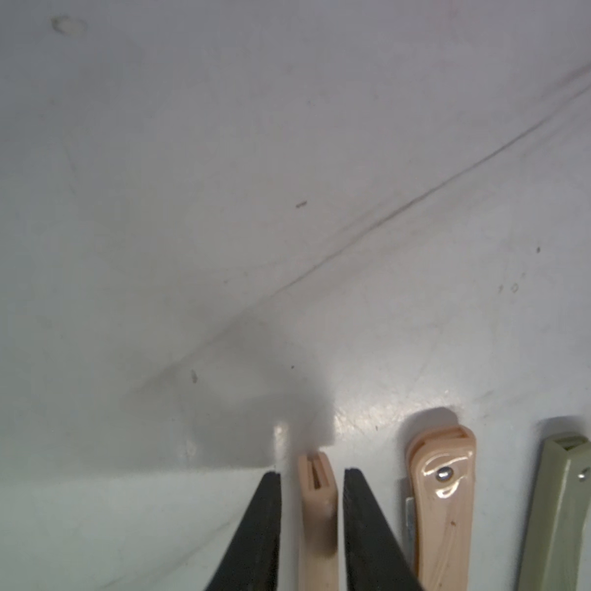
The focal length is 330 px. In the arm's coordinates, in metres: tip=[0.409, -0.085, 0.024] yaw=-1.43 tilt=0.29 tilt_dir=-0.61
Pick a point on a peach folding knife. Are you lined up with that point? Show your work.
Peach folding knife: at (316, 510)
Spot straight below the gripper: (294, 462)
Offset right in the picture ≈ 0.001 m
Offset up in the picture ≈ 0.006 m, ignoring height (the point only appears below the landing spot because of the viewpoint)
Picture right, in the arm's axes = (cos(yaw), sin(yaw)) = (cos(-1.43), sin(-1.43)) = (0.140, -0.990)
Picture up, in the arm's axes = (-sin(yaw), cos(yaw)) = (0.990, 0.140)
Move = offset right × picture right + offset up × picture up = 0.001 × (0.140, -0.990) + 0.006 × (0.990, 0.140) = (0.006, 0.000) m
Goal = tip + move = (0.409, -0.085) + (0.006, 0.000) = (0.415, -0.085) m
Length of the move = √(0.006² + 0.000²) = 0.006 m
Lined up (within 0.02 m)? 0.006 < 0.02, so yes
